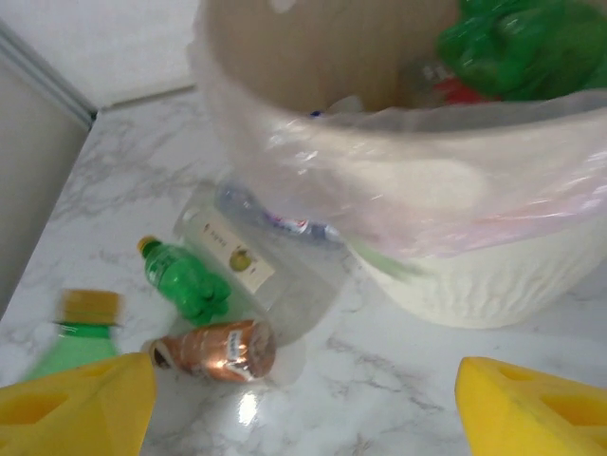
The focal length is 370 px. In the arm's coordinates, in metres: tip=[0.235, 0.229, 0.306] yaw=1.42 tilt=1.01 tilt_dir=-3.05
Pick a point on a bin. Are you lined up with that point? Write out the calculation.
Bin: at (493, 257)
Going straight down, the gripper lands at: (423, 432)
Error right in the picture: about 0.063 m
Error up in the picture: about 0.066 m
Picture right, in the arm's axes = (cos(yaw), sin(yaw)) = (cos(1.42), sin(1.42)) = (0.150, 0.989)
Picture up, in the arm's axes = (-sin(yaw), cos(yaw)) = (-0.989, 0.150)
Move = error right * picture right + error up * picture up = 0.063 * (0.150, 0.989) + 0.066 * (-0.989, 0.150) = (-0.056, 0.072) m
Goal = tip + move = (0.235, 0.229) + (-0.056, 0.072) = (0.179, 0.301) m
Length of the move = sqrt((-0.056)^2 + 0.072^2) = 0.091 m
Lined up (within 0.02 m)? 0.091 >= 0.02, so no
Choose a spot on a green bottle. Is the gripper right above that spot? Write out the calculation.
Green bottle: at (185, 279)
Going straight down, the gripper lands at: (423, 432)
Error right in the picture: about -0.232 m
Error up in the picture: about 0.151 m
Picture right, in the arm's axes = (cos(yaw), sin(yaw)) = (cos(1.42), sin(1.42)) = (0.150, 0.989)
Picture up, in the arm's axes = (-sin(yaw), cos(yaw)) = (-0.989, 0.150)
Move = error right * picture right + error up * picture up = -0.232 * (0.150, 0.989) + 0.151 * (-0.989, 0.150) = (-0.184, -0.207) m
Goal = tip + move = (0.235, 0.229) + (-0.184, -0.207) = (0.051, 0.022) m
Length of the move = sqrt((-0.184)^2 + (-0.207)^2) = 0.277 m
Lined up (within 0.02 m)? 0.277 >= 0.02, so no
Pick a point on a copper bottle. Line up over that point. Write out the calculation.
Copper bottle: at (213, 351)
Going straight down, the gripper lands at: (423, 432)
Error right in the picture: about -0.183 m
Error up in the picture: about 0.069 m
Picture right, in the arm's axes = (cos(yaw), sin(yaw)) = (cos(1.42), sin(1.42)) = (0.150, 0.989)
Picture up, in the arm's axes = (-sin(yaw), cos(yaw)) = (-0.989, 0.150)
Move = error right * picture right + error up * picture up = -0.183 * (0.150, 0.989) + 0.069 * (-0.989, 0.150) = (-0.096, -0.171) m
Goal = tip + move = (0.235, 0.229) + (-0.096, -0.171) = (0.139, 0.058) m
Length of the move = sqrt((-0.096)^2 + (-0.171)^2) = 0.196 m
Lined up already (within 0.02 m)? 0.196 >= 0.02, so no
